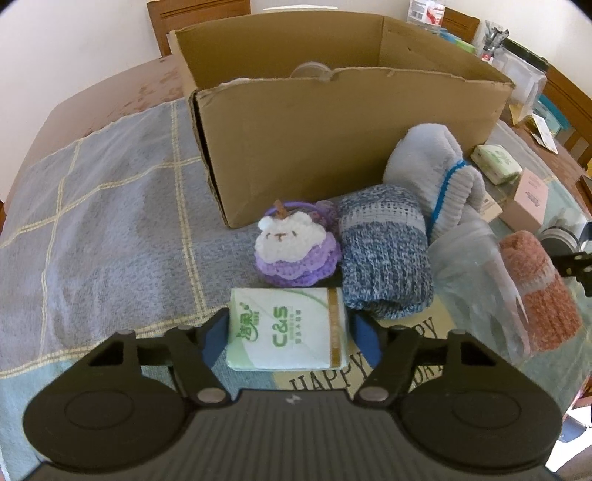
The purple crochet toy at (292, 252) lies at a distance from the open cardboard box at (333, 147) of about 2.7 in.
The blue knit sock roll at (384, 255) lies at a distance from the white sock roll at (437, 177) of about 2.6 in.
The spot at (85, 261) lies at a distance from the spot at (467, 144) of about 14.0 in.
